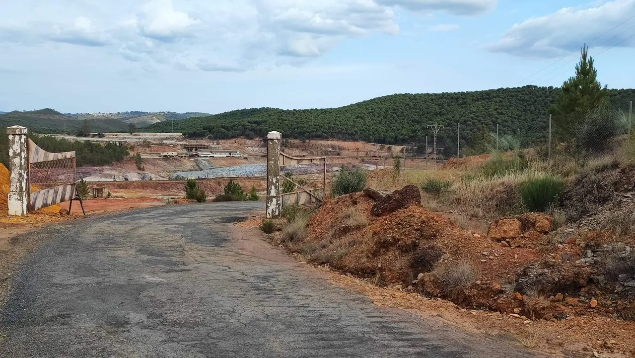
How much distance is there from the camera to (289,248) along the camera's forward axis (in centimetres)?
1122

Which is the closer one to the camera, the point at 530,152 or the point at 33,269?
the point at 33,269

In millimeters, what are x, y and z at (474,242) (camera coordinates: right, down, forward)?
(2472, 1005, 8297)

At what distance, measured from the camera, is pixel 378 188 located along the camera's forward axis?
20.6 meters

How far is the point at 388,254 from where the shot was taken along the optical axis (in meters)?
8.71

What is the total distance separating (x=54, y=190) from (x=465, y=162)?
1954 cm

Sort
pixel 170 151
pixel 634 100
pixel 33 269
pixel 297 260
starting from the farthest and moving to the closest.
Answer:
pixel 170 151 > pixel 634 100 > pixel 297 260 > pixel 33 269

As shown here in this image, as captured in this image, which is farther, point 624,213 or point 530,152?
point 530,152

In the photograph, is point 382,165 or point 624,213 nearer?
point 624,213

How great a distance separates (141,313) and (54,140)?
4889cm

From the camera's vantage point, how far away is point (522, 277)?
6.95 meters

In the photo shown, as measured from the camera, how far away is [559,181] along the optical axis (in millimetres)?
12016

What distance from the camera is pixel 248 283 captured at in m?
7.64

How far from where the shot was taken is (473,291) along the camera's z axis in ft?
22.6

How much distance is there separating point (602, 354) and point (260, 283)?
441cm

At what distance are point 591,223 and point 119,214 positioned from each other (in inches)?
546

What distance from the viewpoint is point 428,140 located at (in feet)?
209

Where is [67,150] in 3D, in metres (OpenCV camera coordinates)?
(-22.35, -2.55, 47.12)

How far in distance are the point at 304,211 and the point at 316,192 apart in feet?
9.71

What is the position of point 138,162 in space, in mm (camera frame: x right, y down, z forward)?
(-18621, -1728, 54719)

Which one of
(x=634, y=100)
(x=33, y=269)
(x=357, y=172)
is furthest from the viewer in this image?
(x=634, y=100)

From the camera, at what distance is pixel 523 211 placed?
38.7 ft

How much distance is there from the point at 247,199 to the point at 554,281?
22931mm
